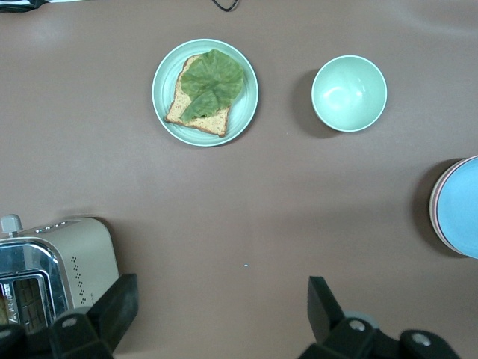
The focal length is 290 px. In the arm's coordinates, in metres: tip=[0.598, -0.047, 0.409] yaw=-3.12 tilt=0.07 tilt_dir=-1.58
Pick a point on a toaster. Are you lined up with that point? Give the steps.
Toaster: at (58, 265)
Where the gripper would land: (236, 210)
Gap right in the picture ≈ -0.251 m
Gap up in the picture ≈ -0.055 m
Picture right, in the arm's axes = (cos(yaw), sin(yaw)) = (cos(-3.12), sin(-3.12)) = (-1.000, -0.022)
Picture up, in the arm's axes = (-sin(yaw), cos(yaw)) = (0.022, -1.000)
Move = gap right × picture right + gap up × picture up = -0.251 × (-1.000, -0.022) + (-0.055) × (0.022, -1.000) = (0.250, 0.061) m
Goal = tip + move = (0.598, -0.047) + (0.250, 0.061) = (0.848, 0.014) m
Distance to move = √(0.250² + 0.061²) = 0.257 m
Lined up (within 0.02 m)? 0.257 ≥ 0.02, so no
